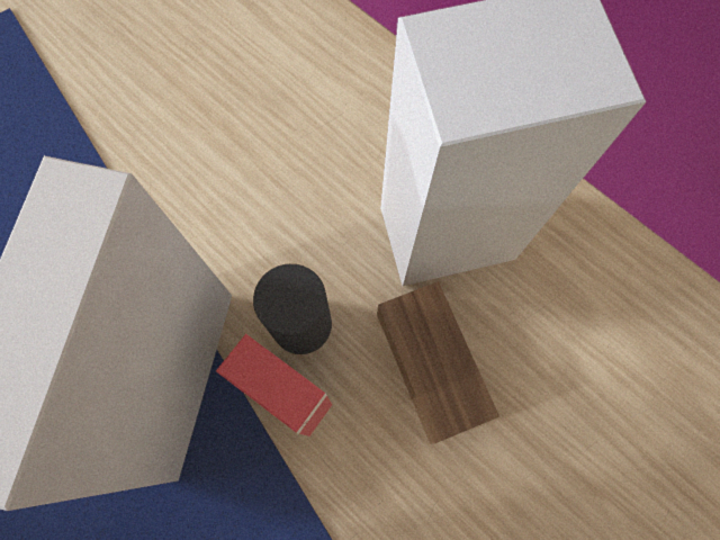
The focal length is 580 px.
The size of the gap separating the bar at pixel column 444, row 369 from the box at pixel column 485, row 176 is 0.008 m.
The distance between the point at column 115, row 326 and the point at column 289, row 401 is 0.080 m.
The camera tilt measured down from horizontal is 73 deg.
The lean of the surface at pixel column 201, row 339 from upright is 0 deg.
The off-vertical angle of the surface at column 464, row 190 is 0 deg.
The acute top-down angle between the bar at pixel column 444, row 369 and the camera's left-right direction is 69 deg.
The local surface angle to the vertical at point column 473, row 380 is 90 deg.
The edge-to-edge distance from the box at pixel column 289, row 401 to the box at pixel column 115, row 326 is 0.020 m.
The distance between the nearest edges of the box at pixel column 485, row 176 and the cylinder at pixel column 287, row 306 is 0.043 m.
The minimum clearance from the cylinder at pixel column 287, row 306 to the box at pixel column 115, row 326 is 0.024 m.
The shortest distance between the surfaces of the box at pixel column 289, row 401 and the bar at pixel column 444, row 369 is 0.040 m.
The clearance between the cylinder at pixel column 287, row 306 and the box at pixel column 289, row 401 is 0.008 m.
